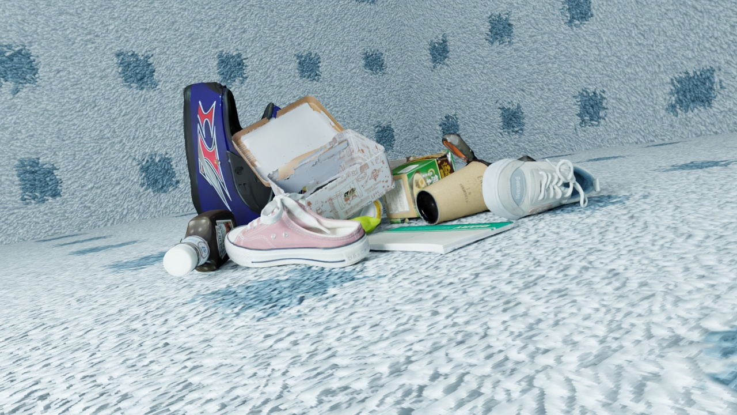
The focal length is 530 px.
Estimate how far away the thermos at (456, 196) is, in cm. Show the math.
Edge pixels: (416, 204), (481, 185)
Real span across the view ≈ 11.3 cm
Span in the image = sqrt((481 - 416)^2 + (204 - 185)^2) = 68 px
Depth = focal length * real span / span in the image = 530 * 11.3 / 68 = 88.1 cm
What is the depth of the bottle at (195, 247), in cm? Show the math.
Edge pixels: (229, 210), (179, 276)
Real span across the view ≈ 11.3 cm
Span in the image = sqrt((229 - 179)^2 + (276 - 210)^2) = 83 px
Depth = focal length * real span / span in the image = 530 * 11.3 / 83 = 72.2 cm
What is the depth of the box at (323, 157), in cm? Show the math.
Edge pixels: (260, 119), (373, 201)
Real span across the view ≈ 24.2 cm
Span in the image = sqrt((373 - 260)^2 + (201 - 119)^2) = 140 px
Depth = focal length * real span / span in the image = 530 * 24.2 / 140 = 91.6 cm
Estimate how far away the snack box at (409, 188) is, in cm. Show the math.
Edge pixels: (407, 157), (406, 221)
Real span across the view ≈ 11.5 cm
Span in the image = sqrt((407 - 406)^2 + (221 - 157)^2) = 64 px
Depth = focal length * real span / span in the image = 530 * 11.5 / 64 = 95.2 cm
